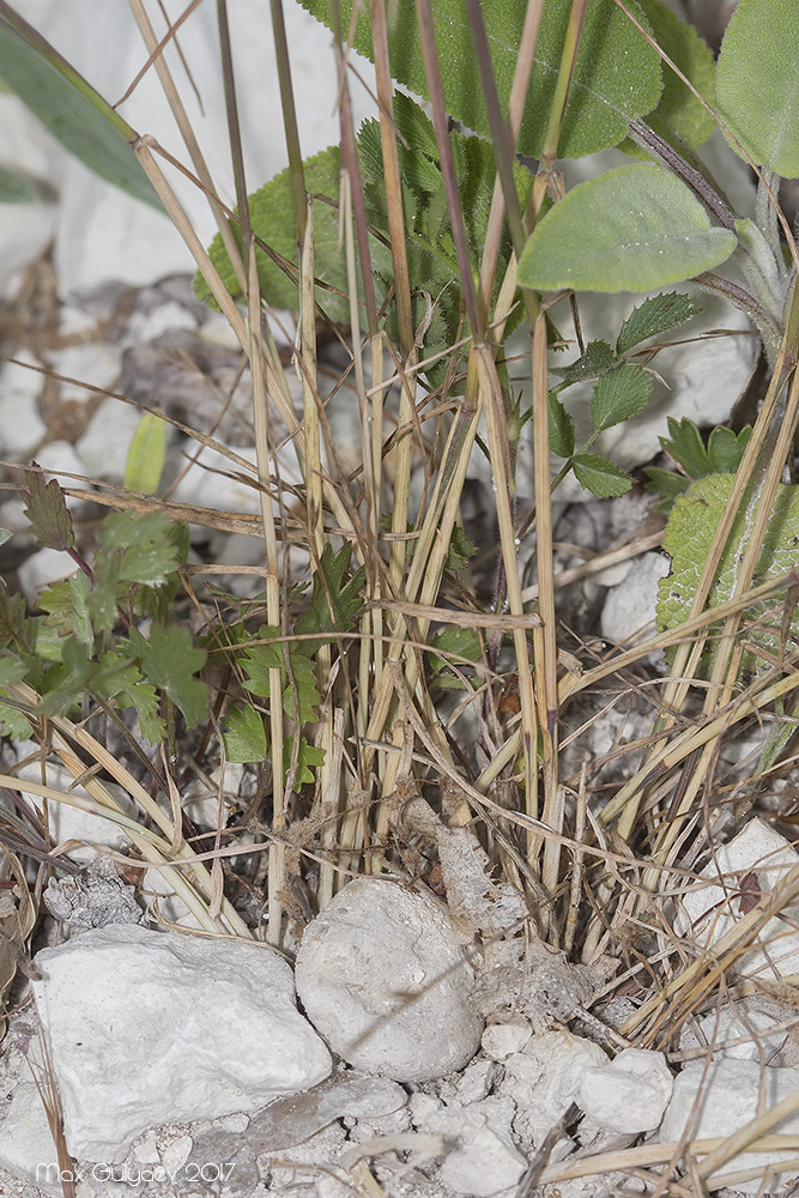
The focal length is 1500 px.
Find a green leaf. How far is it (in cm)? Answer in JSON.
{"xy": [624, 235], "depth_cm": 29.3}
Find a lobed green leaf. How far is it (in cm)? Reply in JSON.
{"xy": [655, 319], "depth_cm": 32.9}
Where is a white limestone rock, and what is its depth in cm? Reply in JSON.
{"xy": [167, 1033], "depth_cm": 31.9}
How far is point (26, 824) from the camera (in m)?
0.344
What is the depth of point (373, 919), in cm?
32.9
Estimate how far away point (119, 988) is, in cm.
32.2
